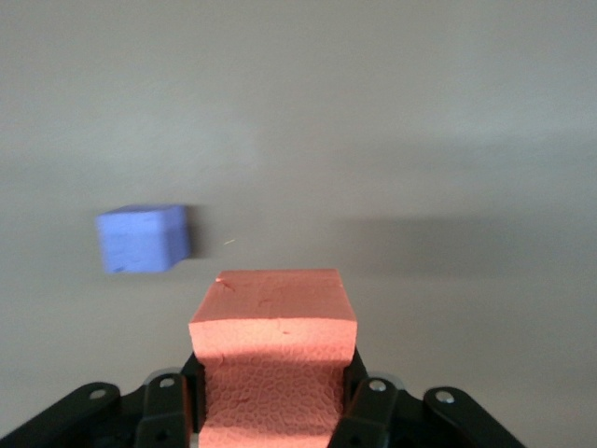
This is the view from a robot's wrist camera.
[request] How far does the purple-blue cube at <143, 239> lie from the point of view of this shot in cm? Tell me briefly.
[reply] Roughly 34.2 cm from the viewpoint.
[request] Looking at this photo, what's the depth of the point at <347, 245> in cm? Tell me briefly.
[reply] Looks like 39.3 cm.
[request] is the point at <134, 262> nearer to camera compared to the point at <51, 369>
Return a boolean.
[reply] True
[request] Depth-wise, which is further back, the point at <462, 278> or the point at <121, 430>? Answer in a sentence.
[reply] The point at <462, 278> is further.
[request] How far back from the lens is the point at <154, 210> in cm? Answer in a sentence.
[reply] I'd estimate 35.0 cm.
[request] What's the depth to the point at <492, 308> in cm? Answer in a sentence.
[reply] I'd estimate 40.1 cm.
